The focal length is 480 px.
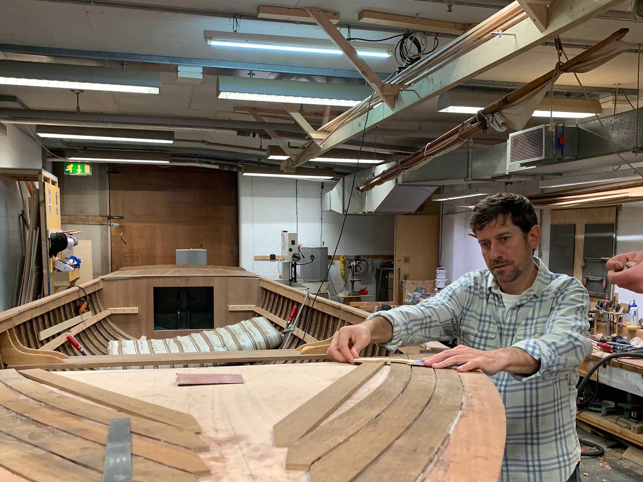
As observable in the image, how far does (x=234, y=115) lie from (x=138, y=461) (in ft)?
22.9

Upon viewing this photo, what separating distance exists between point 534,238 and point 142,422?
142 centimetres

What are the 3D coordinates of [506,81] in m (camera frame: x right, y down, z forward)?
(2.04, -1.75, 5.26)

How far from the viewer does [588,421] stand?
448cm

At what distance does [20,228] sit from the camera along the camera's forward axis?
7729 mm

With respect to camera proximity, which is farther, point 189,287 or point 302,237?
point 302,237

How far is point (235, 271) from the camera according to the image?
7065 millimetres

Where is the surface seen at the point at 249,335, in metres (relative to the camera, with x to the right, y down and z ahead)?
(-0.70, 0.92, 4.73)

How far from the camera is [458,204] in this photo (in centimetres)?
949

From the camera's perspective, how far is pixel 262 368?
1.74 metres

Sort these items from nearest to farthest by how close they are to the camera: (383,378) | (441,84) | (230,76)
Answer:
(383,378) → (441,84) → (230,76)

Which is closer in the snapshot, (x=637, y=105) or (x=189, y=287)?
(x=637, y=105)

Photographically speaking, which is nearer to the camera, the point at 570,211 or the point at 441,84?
the point at 441,84

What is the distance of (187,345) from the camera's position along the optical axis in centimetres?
444

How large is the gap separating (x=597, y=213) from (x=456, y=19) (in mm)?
3477

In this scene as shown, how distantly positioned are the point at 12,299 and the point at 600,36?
7867mm

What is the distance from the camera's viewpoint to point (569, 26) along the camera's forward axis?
249 centimetres

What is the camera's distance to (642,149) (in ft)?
11.4

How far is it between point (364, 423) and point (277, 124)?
6.19 metres

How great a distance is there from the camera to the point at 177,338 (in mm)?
4690

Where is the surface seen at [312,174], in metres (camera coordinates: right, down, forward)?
(-0.18, -1.41, 10.42)

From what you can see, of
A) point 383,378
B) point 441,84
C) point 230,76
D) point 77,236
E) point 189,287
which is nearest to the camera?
point 383,378

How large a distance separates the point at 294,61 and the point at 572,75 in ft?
9.50
